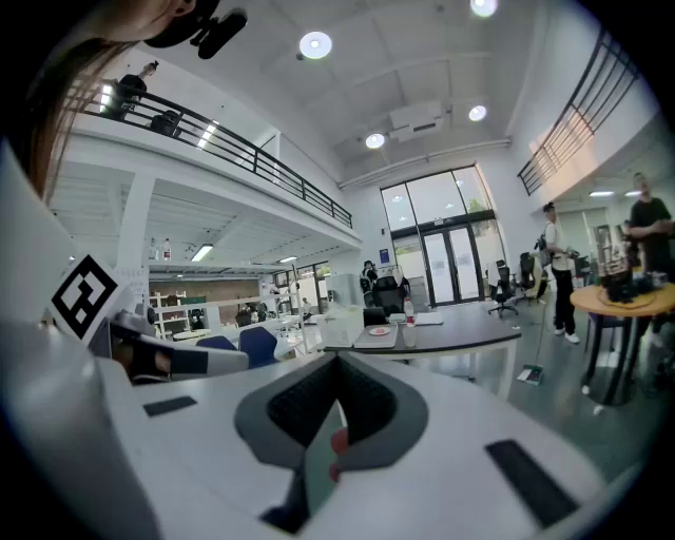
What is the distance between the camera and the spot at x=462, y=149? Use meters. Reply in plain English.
Maybe 3.23 metres.

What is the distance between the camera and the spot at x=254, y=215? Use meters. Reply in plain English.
Maybe 2.13 metres.

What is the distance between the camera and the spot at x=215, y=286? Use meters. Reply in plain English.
Maybe 4.59 metres.

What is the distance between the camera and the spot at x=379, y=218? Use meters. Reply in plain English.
Maybe 4.88 metres.

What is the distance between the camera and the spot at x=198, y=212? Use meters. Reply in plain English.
Maybe 1.89 metres.

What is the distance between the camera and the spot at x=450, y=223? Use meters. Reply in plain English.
Maybe 4.04 metres.

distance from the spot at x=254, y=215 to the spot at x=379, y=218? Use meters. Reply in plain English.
Around 3.85 metres.

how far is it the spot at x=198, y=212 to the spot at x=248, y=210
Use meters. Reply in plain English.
0.91 metres or so.

